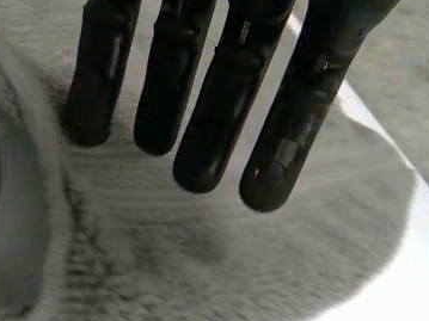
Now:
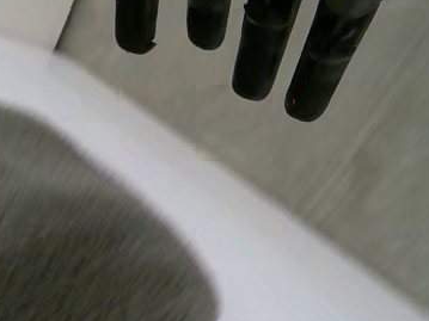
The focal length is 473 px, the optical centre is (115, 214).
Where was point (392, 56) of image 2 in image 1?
out of view
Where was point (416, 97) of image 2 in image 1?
out of view
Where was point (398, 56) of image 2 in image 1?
out of view
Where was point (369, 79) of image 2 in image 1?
out of view
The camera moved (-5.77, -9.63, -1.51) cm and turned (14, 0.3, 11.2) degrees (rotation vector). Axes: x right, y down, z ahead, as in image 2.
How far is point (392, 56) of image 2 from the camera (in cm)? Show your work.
In image 1: out of view, so can't triangulate
Estimated depth: about 55.3 cm
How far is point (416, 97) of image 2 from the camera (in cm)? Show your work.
In image 1: out of view, so can't triangulate
Estimated depth: about 54.2 cm
